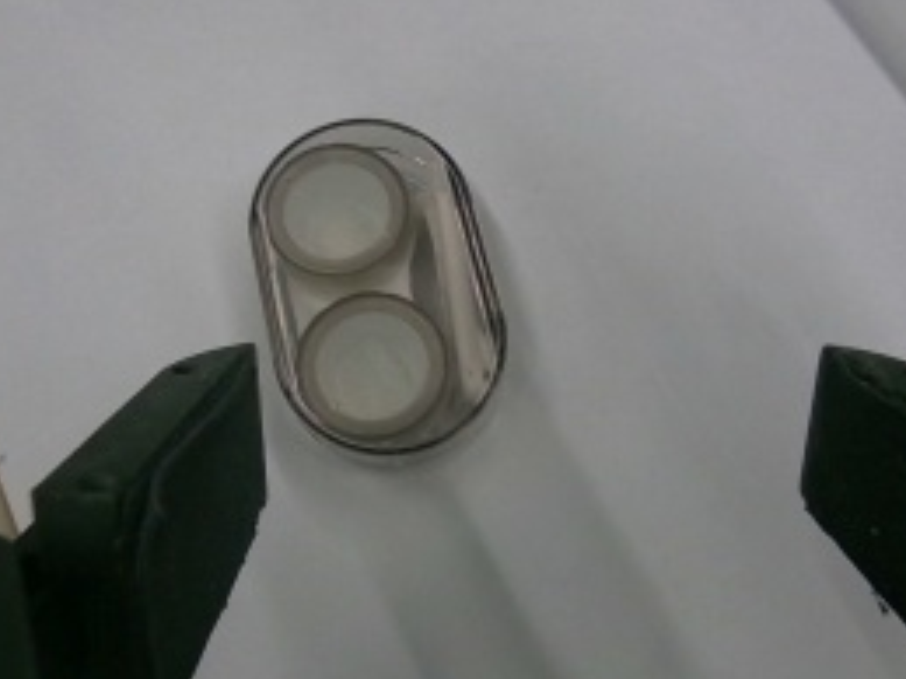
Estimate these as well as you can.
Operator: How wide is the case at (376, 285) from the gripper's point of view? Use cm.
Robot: I'd estimate 4.1 cm.
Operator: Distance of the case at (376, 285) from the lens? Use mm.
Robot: Approximately 138 mm.
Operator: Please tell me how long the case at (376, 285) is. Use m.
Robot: My estimate is 0.064 m.
